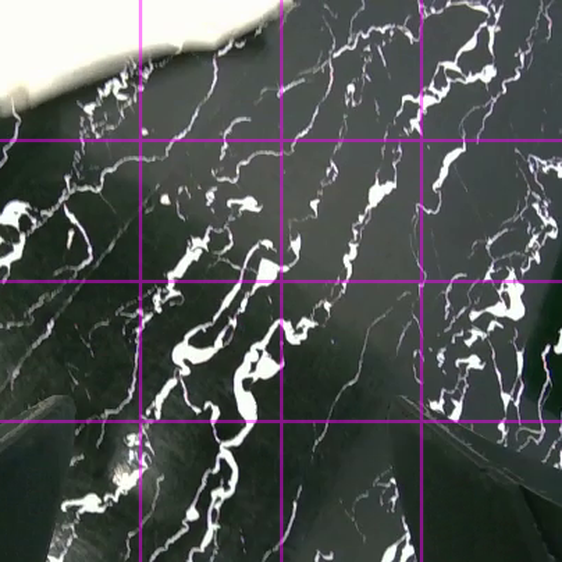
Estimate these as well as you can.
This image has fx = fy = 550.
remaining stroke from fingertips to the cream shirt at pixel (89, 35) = 27.6 centimetres
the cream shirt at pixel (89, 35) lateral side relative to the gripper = left
